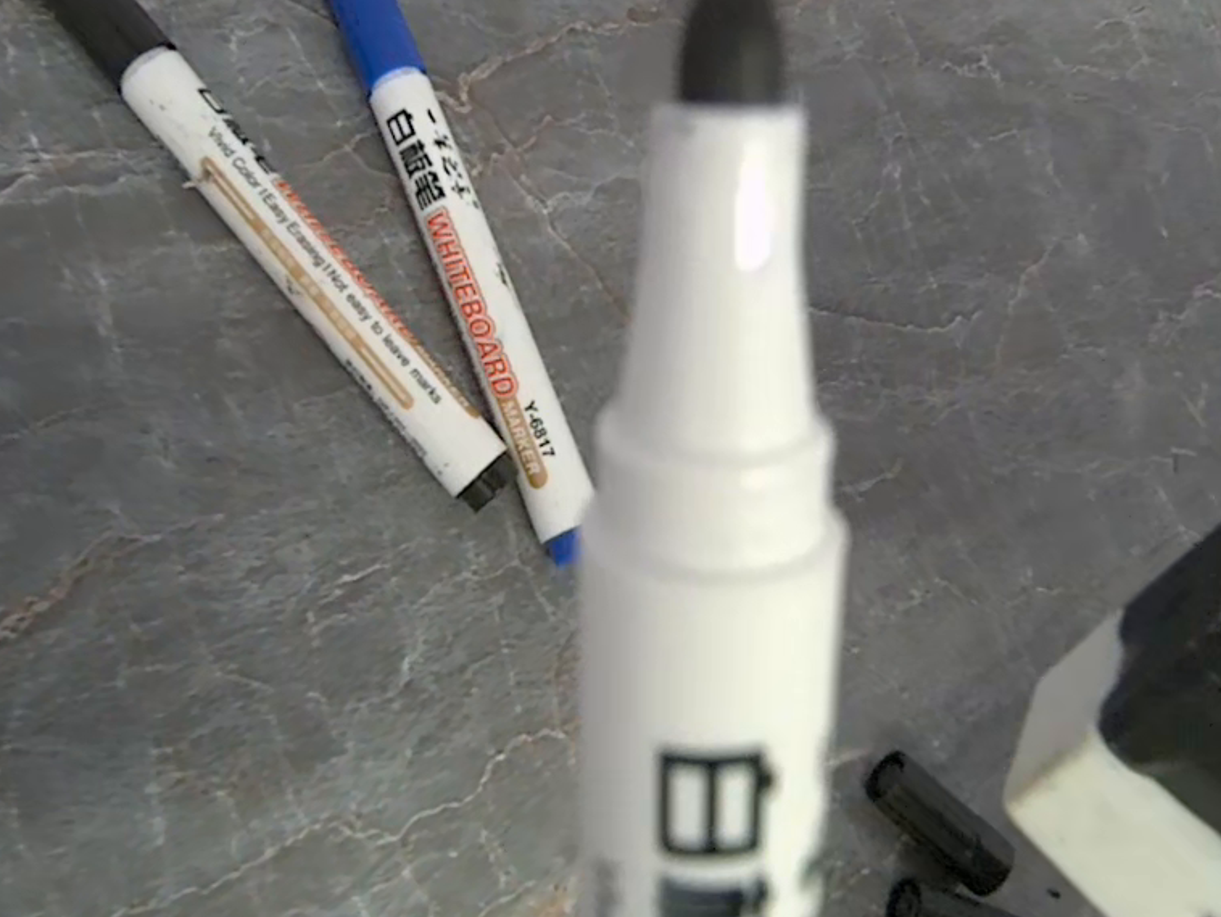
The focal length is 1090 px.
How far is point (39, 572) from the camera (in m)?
0.190
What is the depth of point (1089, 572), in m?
0.297
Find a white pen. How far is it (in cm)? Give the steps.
Position in the image: (716, 542)
Opposite edges: (580, 681), (835, 697)
Span in pixels = sqrt((835 - 580)**2 + (697 - 681)**2) = 256 px
Actual span ~ 1.3 cm
Distance from the camera = focal length * actual span / span in pixels = 1090 * 1.3 / 256 = 5.5 cm
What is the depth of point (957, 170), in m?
0.316
